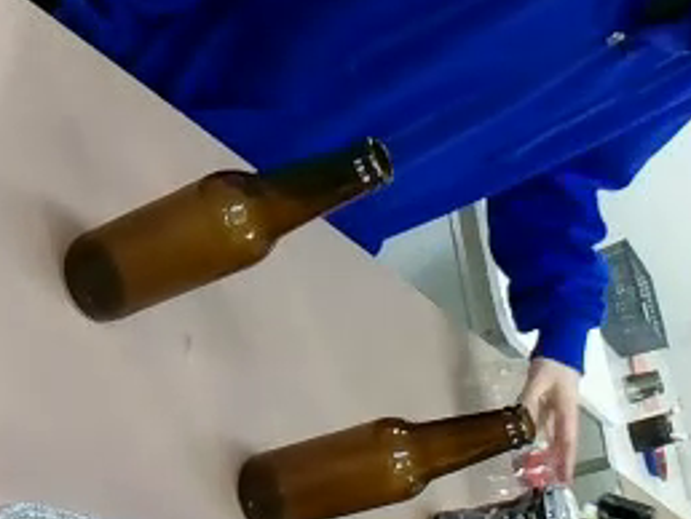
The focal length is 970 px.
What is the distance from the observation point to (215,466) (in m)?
0.595

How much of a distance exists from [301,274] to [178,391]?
220 millimetres

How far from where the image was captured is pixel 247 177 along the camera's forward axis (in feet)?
1.616

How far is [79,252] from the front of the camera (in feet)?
1.724

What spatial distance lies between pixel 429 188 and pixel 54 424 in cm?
48.2

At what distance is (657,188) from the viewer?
117.04 inches

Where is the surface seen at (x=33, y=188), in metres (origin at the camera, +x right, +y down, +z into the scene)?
(-0.177, -0.042, 0.531)

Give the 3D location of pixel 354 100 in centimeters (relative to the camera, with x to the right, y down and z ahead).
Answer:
(0.8, -12.4, 74.7)

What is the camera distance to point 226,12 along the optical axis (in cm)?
73.3

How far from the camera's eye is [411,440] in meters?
0.575

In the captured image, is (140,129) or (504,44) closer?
(140,129)

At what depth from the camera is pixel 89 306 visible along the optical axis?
53.1 cm

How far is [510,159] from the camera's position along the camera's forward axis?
0.857 metres

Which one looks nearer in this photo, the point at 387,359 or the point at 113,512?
the point at 113,512

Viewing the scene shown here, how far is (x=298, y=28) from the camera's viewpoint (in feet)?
2.333

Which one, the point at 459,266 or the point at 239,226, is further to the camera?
the point at 459,266

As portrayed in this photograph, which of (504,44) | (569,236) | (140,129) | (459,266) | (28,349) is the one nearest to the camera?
(28,349)

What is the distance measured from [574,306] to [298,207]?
1.863 feet

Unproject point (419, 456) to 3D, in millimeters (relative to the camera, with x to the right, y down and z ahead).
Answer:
(45, 118, 572)

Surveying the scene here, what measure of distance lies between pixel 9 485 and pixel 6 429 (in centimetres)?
2.9

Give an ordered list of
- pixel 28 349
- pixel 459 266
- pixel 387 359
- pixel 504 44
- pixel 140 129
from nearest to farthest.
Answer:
pixel 28 349
pixel 140 129
pixel 504 44
pixel 387 359
pixel 459 266

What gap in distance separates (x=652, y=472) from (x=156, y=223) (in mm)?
2099

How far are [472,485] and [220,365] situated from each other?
16.82 inches
